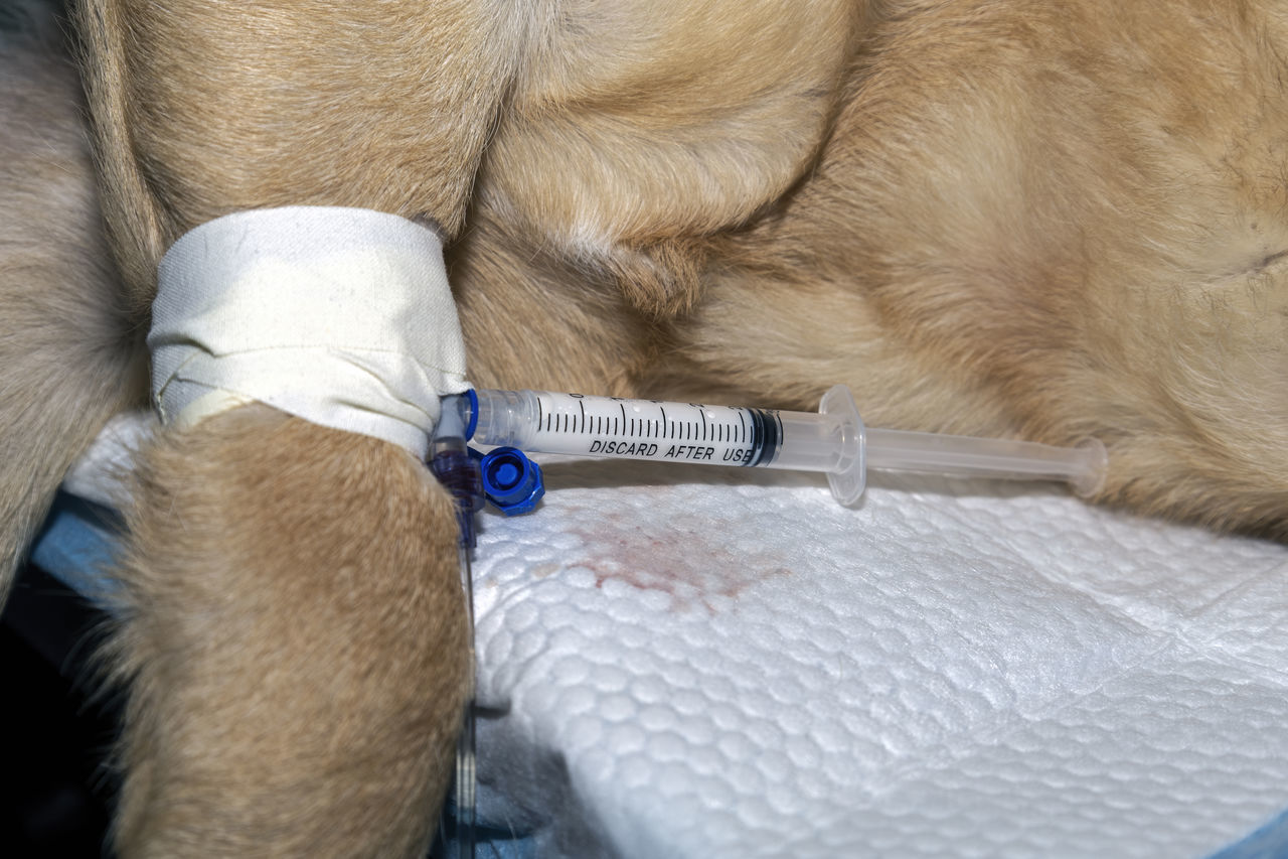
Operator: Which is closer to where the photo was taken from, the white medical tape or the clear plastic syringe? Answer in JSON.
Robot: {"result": "white medical tape"}
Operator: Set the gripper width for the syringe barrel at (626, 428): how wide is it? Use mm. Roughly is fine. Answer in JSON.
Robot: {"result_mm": 11}
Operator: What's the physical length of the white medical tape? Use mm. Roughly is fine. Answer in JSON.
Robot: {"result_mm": 49}
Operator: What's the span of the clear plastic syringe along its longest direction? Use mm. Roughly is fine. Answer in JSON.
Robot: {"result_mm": 123}
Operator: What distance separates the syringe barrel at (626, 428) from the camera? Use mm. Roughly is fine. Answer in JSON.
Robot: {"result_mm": 259}
